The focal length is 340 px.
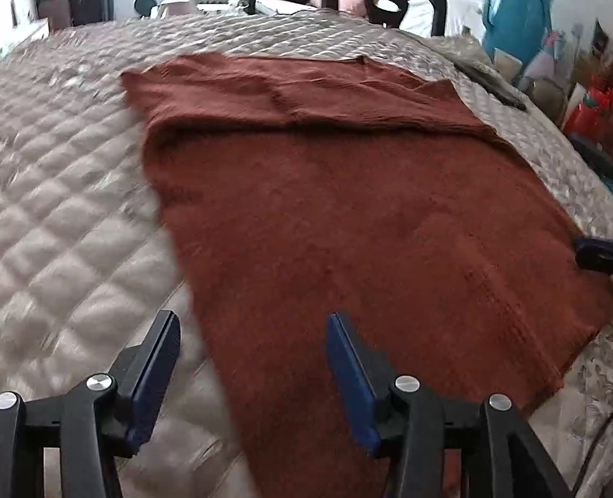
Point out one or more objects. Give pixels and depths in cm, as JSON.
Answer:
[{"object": "quilted bed cover", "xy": [0, 237], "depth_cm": 12.5}]

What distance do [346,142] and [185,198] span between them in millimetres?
122

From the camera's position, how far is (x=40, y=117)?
202 millimetres

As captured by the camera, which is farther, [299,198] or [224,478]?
[299,198]

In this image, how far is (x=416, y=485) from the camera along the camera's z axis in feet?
0.16

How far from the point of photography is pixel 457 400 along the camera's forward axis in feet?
0.26

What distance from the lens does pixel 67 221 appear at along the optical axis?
14.4 centimetres

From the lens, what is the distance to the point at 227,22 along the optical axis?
18.47 inches

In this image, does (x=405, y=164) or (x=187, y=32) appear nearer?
(x=405, y=164)

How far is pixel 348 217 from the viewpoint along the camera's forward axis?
17.5 centimetres

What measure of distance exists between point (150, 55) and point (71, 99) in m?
0.14

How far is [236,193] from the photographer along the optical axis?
0.556 feet

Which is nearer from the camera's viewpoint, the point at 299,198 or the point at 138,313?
the point at 138,313

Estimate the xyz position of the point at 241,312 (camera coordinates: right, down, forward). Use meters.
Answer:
(-0.025, 0.025, 0.127)

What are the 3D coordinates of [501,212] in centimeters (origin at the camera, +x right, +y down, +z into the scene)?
(14.4, -2.4, 21.5)

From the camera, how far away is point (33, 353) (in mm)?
97

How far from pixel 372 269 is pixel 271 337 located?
59mm

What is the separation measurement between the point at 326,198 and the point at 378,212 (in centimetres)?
3.0
